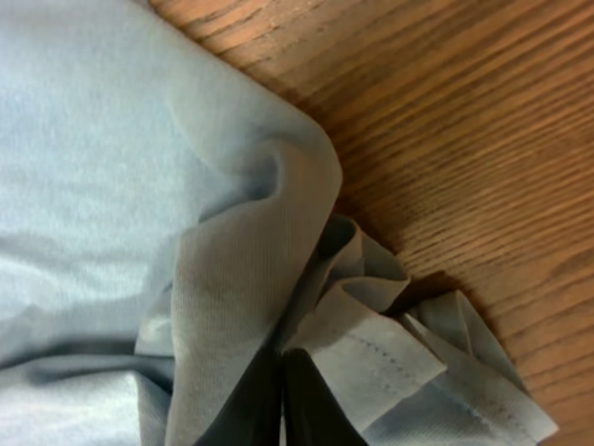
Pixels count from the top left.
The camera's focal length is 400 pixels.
Question: The surface at column 119, row 74 and the surface at column 251, row 368: which one is nearer to the camera?
Answer: the surface at column 251, row 368

Question: The surface at column 218, row 253 and the surface at column 333, row 99: which one is nearer to the camera?
Answer: the surface at column 218, row 253

Question: The surface at column 227, row 153 and the surface at column 34, row 253: which one is nearer to the camera?
Answer: the surface at column 227, row 153

Question: distance camera the surface at column 245, row 415
Answer: 6.2 cm

